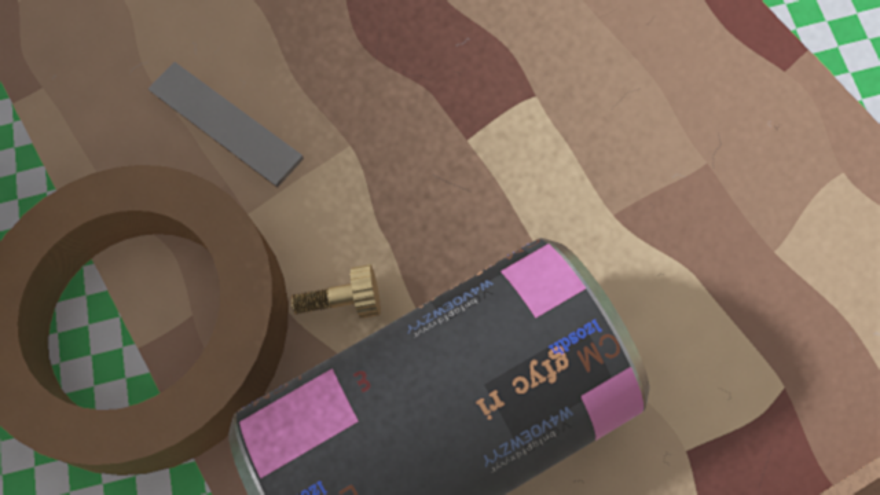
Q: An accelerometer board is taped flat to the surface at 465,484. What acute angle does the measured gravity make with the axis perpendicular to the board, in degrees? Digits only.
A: 57
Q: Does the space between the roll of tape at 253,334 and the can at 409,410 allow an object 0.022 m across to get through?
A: no
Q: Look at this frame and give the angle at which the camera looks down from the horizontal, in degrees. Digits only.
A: 67
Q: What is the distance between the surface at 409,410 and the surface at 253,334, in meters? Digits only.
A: 0.083
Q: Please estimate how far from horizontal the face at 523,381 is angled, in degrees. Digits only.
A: 22
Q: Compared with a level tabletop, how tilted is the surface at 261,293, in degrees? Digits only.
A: 0
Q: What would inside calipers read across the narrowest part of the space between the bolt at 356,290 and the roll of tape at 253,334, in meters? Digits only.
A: 0.004
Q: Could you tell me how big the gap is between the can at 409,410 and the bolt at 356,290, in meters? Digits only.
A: 0.020
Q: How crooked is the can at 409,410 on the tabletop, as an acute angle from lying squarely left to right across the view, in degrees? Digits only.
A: 30
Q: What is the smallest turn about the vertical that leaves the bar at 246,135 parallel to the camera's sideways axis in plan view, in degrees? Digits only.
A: 39
